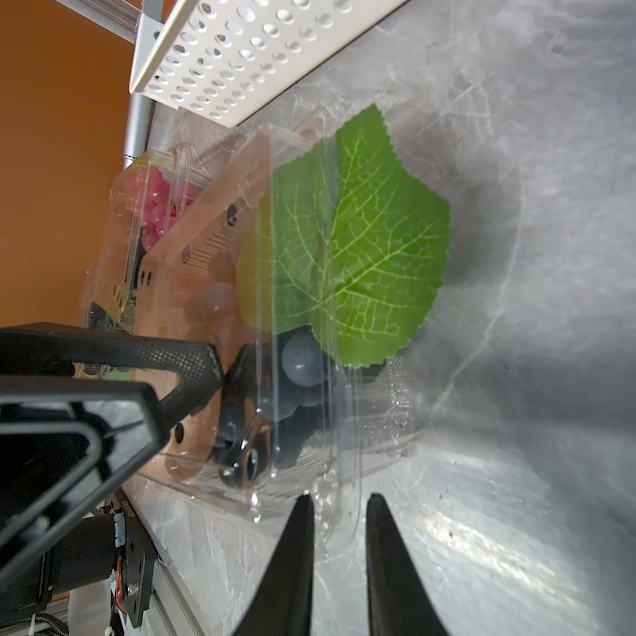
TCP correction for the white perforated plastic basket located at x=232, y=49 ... 7.0cm left, 12.5cm up.
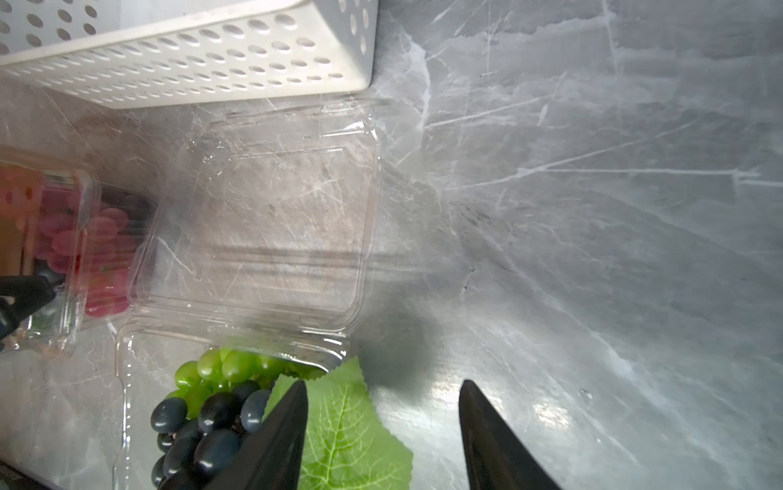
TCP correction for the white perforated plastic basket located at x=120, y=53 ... 15.8cm left, 10.7cm up.
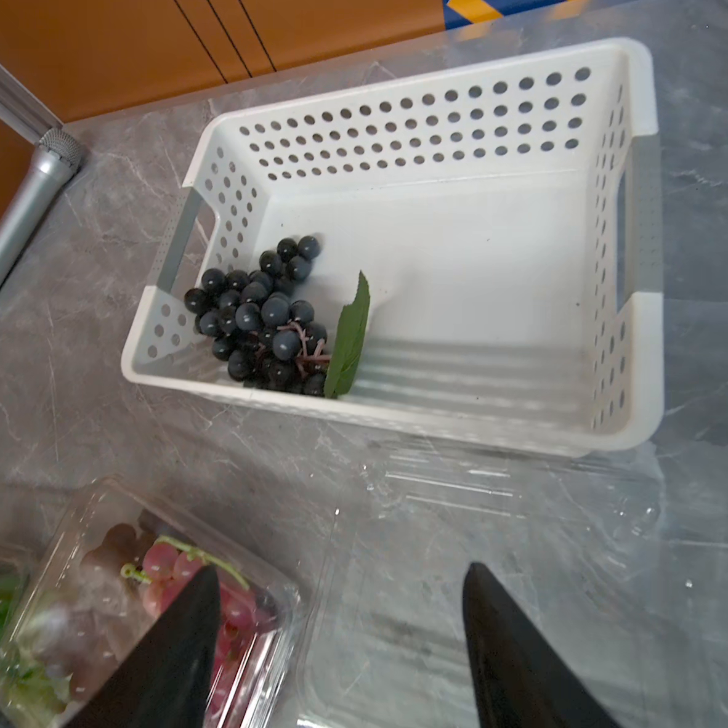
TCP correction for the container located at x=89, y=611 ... 14.9cm left, 14.9cm down.
